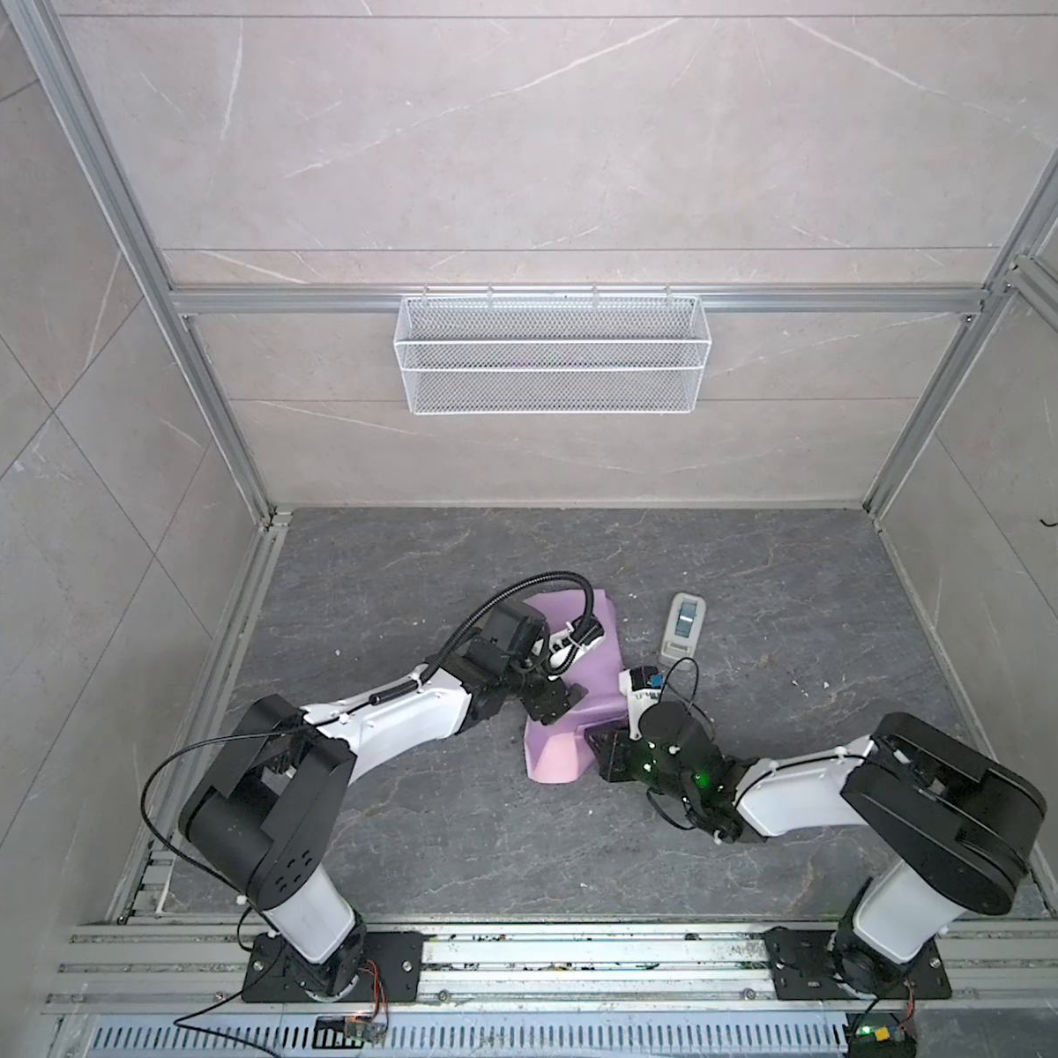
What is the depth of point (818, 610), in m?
1.082
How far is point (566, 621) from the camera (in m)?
0.797
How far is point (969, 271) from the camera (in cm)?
92.0
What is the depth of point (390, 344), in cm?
86.3
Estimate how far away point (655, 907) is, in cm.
79.6
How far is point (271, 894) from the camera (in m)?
0.458
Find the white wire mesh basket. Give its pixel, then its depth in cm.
(652, 361), 90.1 cm
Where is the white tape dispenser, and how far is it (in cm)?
(682, 630), 100.9 cm
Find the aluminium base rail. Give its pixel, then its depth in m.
(487, 987), 0.741 m
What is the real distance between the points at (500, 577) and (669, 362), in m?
0.453
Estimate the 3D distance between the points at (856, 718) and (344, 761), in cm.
79.2
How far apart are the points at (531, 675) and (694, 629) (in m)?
0.349
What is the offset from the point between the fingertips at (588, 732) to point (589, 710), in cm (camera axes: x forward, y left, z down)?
-2.6, 0.1, -3.7
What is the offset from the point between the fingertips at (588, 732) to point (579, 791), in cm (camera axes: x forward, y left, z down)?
-1.9, 1.4, 7.6
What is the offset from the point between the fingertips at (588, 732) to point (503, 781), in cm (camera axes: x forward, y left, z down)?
-1.0, 11.9, 6.6
